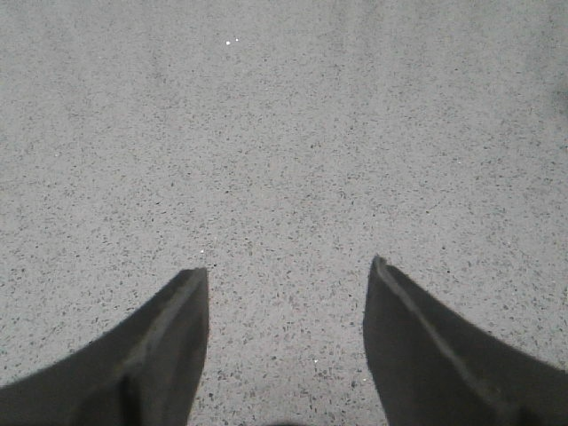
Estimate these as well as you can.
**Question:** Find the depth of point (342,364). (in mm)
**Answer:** 269 mm

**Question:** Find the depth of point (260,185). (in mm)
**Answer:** 368 mm

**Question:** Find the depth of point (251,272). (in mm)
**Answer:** 313 mm

